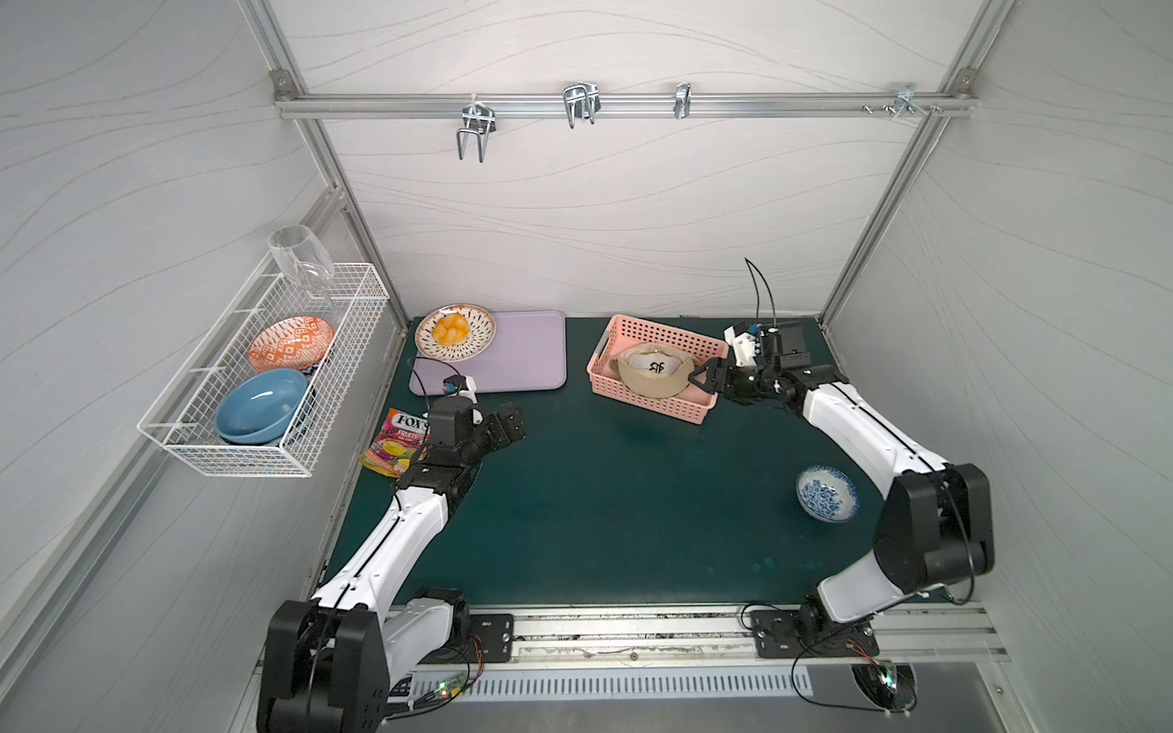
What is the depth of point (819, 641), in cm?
68.4
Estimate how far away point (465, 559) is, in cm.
86.1
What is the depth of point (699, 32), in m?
0.76
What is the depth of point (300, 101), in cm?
80.6
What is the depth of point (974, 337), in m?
0.80
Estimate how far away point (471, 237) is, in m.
1.06
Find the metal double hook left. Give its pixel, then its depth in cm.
(480, 119), 79.8 cm
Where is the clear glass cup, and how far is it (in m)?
(309, 266), 0.701 m
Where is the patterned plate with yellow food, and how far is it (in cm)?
(450, 334), 115.3 cm
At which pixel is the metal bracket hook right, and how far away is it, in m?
(905, 98), 0.779 m
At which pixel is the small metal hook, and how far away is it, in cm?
(681, 107), 79.4 cm
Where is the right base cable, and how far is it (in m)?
(753, 601), 0.778 m
